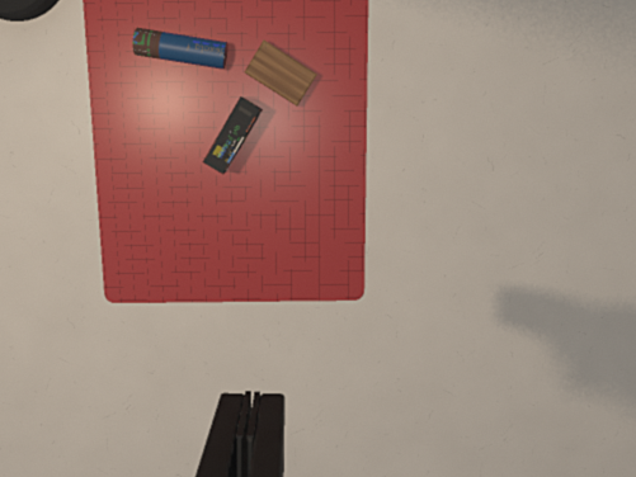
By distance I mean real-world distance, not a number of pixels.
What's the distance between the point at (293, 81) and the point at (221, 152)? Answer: 0.079m
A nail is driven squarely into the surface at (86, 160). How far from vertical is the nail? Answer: 1 deg
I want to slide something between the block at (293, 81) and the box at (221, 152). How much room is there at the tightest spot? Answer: 0.017m
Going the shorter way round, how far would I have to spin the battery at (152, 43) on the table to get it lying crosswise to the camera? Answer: 10 deg
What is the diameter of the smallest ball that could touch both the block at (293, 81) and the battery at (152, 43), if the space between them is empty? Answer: 0.016m
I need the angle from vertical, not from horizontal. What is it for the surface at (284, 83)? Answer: 90 deg
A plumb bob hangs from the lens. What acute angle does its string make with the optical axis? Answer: 15 deg
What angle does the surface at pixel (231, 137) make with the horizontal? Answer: 0 deg
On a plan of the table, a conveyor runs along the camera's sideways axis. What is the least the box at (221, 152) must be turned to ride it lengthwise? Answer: 58 deg
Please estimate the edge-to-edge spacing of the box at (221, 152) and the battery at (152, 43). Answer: 0.026m
